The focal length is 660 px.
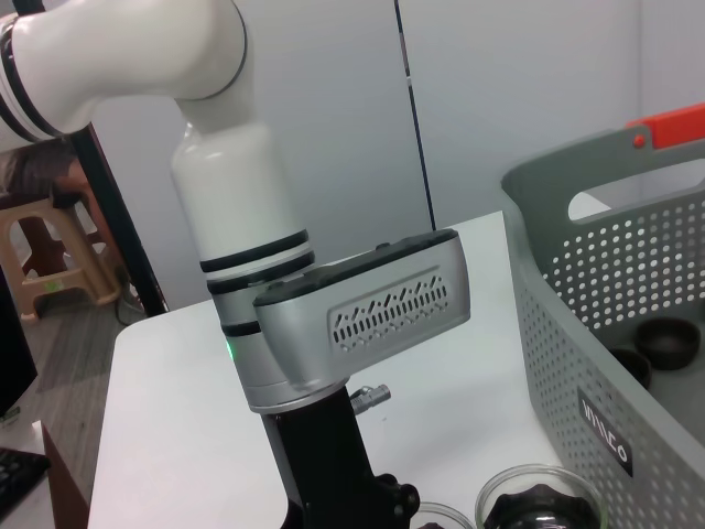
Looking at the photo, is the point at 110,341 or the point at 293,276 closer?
the point at 293,276

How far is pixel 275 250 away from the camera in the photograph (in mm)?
337

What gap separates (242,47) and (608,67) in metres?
0.640

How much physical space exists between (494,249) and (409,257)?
17.34 inches

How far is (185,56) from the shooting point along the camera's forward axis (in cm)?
30.4

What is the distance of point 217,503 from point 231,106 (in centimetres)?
32.3

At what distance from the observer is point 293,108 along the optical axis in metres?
0.828

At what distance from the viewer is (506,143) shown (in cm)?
89.2

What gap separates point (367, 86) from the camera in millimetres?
831

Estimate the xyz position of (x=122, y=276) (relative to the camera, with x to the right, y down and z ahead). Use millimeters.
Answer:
(-908, 27, 2581)

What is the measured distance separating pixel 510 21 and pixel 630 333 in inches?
17.00

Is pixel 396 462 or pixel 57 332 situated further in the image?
pixel 57 332

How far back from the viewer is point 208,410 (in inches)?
24.27

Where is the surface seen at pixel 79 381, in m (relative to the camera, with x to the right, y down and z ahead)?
(-0.858, 0.347, 2.069)

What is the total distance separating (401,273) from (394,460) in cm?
23.5

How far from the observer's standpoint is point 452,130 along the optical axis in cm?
87.6

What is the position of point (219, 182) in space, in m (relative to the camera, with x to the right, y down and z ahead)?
(-0.069, -0.043, 0.329)

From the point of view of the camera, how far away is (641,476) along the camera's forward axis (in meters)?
0.330

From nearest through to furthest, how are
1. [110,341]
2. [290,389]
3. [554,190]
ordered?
[290,389] → [554,190] → [110,341]

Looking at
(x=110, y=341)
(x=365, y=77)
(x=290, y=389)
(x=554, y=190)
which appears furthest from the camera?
(x=110, y=341)

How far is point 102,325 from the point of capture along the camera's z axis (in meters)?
2.344

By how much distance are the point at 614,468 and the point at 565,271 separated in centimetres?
18.5

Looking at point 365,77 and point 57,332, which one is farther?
point 57,332
